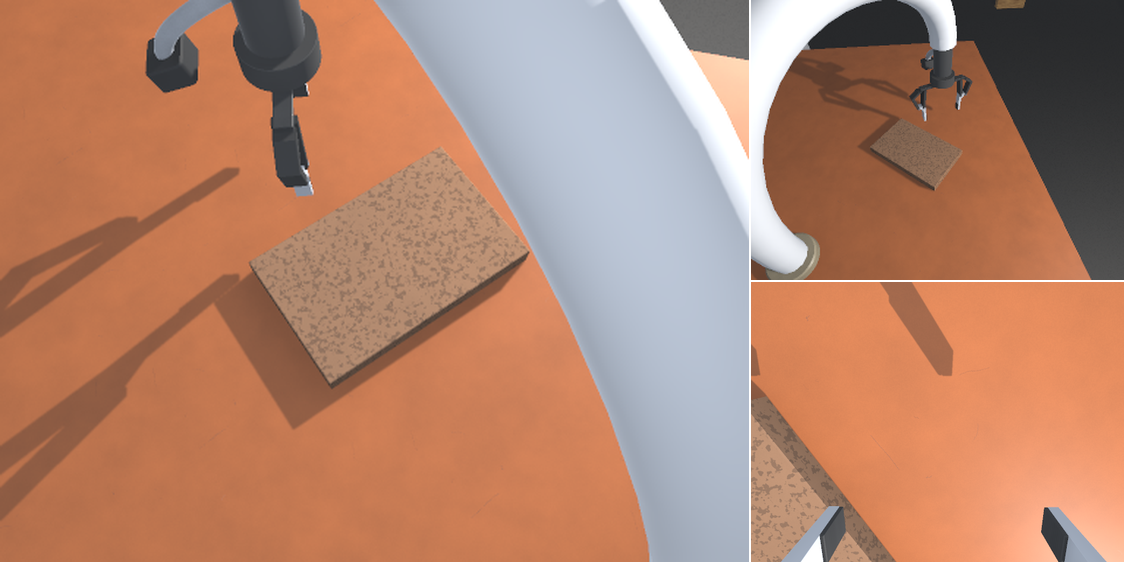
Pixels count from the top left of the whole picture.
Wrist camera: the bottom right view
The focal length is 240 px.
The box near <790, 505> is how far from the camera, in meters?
0.144
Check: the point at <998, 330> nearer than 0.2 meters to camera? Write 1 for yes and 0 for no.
1
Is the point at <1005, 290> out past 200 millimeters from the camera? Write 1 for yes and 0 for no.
0
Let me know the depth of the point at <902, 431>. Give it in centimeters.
15.2
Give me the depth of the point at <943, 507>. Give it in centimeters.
16.7
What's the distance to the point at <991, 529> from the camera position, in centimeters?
17.1
